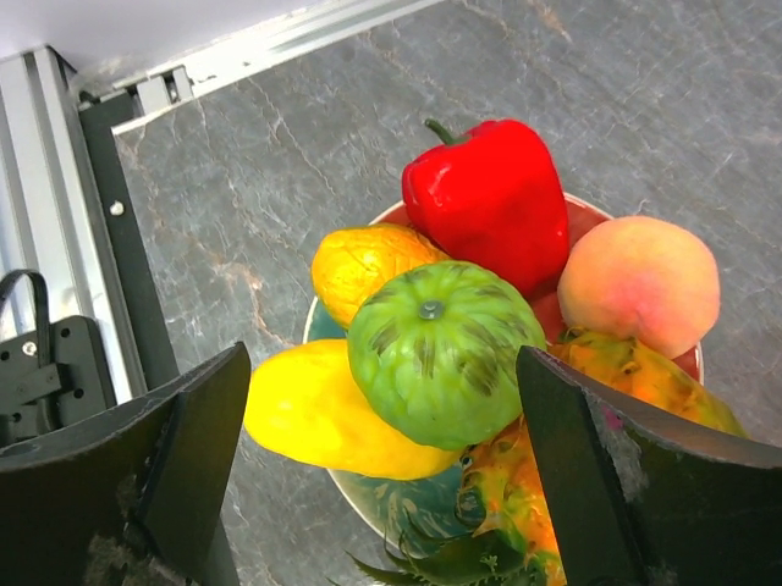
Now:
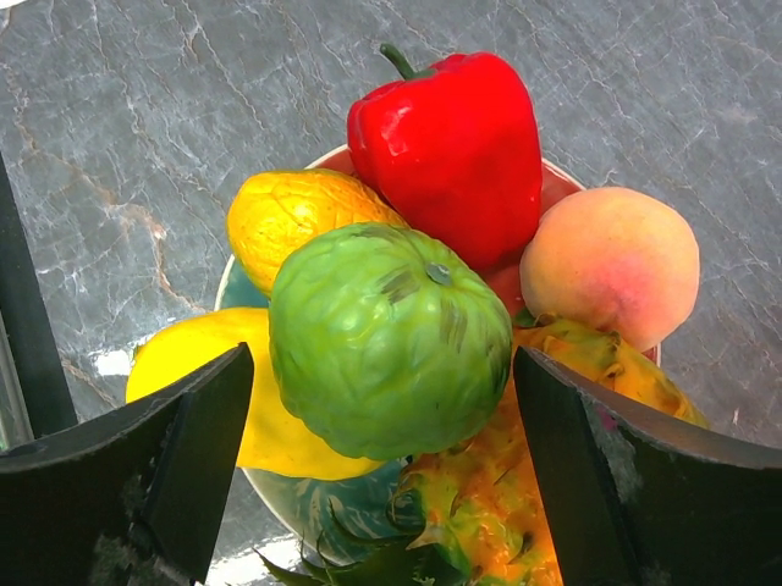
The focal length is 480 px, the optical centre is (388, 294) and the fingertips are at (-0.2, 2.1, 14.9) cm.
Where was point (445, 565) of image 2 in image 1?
[507, 550]
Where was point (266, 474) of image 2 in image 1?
[351, 477]
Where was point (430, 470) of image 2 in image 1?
[486, 468]
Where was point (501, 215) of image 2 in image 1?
[531, 249]
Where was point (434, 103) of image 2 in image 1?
[468, 163]
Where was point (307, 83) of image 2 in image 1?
[368, 153]
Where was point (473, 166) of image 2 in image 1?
[504, 211]
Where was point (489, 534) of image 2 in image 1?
[538, 514]
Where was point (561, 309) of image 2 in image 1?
[590, 323]
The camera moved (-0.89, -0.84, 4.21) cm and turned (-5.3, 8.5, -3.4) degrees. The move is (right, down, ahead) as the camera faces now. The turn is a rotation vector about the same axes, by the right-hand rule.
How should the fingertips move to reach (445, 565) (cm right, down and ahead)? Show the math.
Same point in image 1: (507, 550)
Lens distortion: small
Corrected for the turn = (507, 550) rotated by (5.3, -8.5, 3.4) degrees = (417, 495)
Disparity in y = 495 - 565 = -70 px
Pixels from centre = 495 - 294 = 201 px
Depth = (focal length * move down - pixels from centre * move ahead) / disparity = (480 * (-0.84) - 201 * 4.21) / (-70) = (-403.2 - 846.21) / (-70) = -1249.41 / (-70) = 17.8 cm
Right of the camera ~ 2.1 cm
Down from the camera ~ 10.2 cm
From the fingertips = (right, down, depth) - fingertips = (2.1, 10.2, 17.8) - (-0.2, 2.1, 14.9) = (2.3, 8.1, 2.9) cm
If I closed now, would that point be between the fingertips? no
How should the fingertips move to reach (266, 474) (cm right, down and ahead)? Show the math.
Same point in image 1: (351, 477)
Lens distortion: small
Corrected for the turn = (351, 477) rotated by (5.3, -8.5, 3.4) degrees = (271, 427)
Disparity in y = 427 - 474 = -47 px
Pixels from centre = 427 - 294 = 133 px
Depth = (focal length * move down - pixels from centre * move ahead) / disparity = (480 * (-0.84) - 133 * 4.21) / (-47) = (-403.2 - 559.93) / (-47) = -963.13 / (-47) = 20.5 cm
Right of the camera = (x - centre x) * depth / focal length = (266 - 388) * 20.5 / 480 = -5.2 cm
Down from the camera = (y - centre y) * depth / focal length = (474 - 294) * 20.5 / 480 = 7.7 cm
From the fingertips = (right, down, depth) - fingertips = (-5.2, 7.7, 20.5) - (-0.2, 2.1, 14.9) = (-5.0, 5.6, 5.6) cm
If I closed now, would that point be between the fingertips? no
